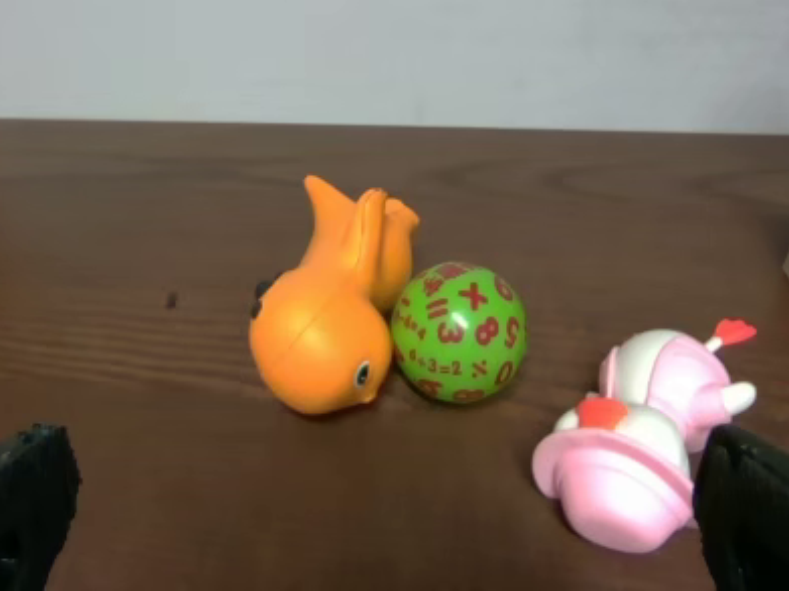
To shrink the gap between the orange toy seen at x=317, y=331 and the green ball, which way in the picture should the orange toy seen at x=317, y=331 be slid, right or left?
Answer:
Right
If the camera were centred on the orange toy seen at x=317, y=331 and should pan to centre the green ball, which pan direction would be an error, left or right?
Answer:
Left
Would the pink-and-white toy seen at x=608, y=462 sit on the right once the photo is rotated through 180 degrees?
Answer:
No
Cutting away the image from the bottom up, is the green ball gone before the pink-and-white toy seen at x=608, y=462?
Answer:
No
